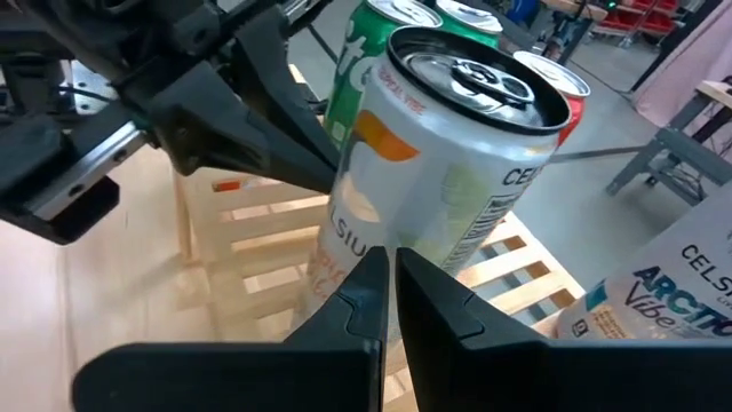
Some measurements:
[request] hey which is further back, the surface at (549, 100) or the surface at (211, 284)
1) the surface at (549, 100) 2) the surface at (211, 284)
[reply] 2
[request] i need the depth for the surface at (645, 293)
1) 8.8 cm 2) 40.4 cm 3) 86.6 cm 4) 18.8 cm
[reply] 4
[request] how far is the surface at (586, 128) from the surface at (127, 144) in real life
1) 239.0 cm 2) 373.7 cm 3) 584.5 cm 4) 152.8 cm
[reply] 2
